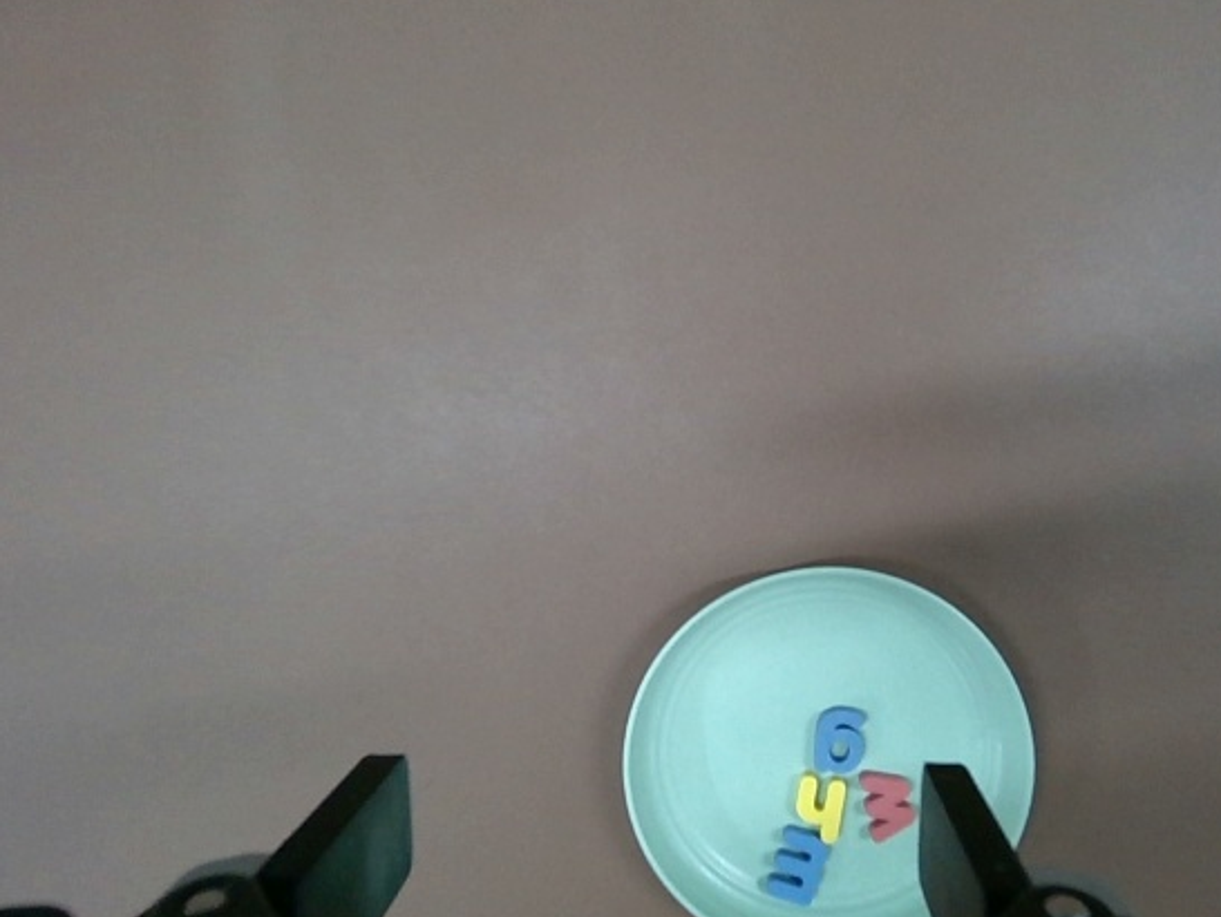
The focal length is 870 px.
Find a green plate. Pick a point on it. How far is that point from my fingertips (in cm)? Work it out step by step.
Where the fingertips would meet: pixel (668, 807), depth: about 16.4 cm
Green plate: pixel (801, 643), depth: about 43.8 cm
Forward = object depth - fingertip depth = 43.8 - 16.4 = 27.4 cm
Right of the fingertips: about 5.0 cm
Down from the fingertips: about 2.0 cm
Total distance = sqrt(forward^2 + right^2 + down^2) = sqrt(27.4^2 + 5.0^2 + 2.0^2) = 27.9 cm
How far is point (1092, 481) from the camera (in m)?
0.43
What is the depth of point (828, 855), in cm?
44.2
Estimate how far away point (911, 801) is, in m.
0.44
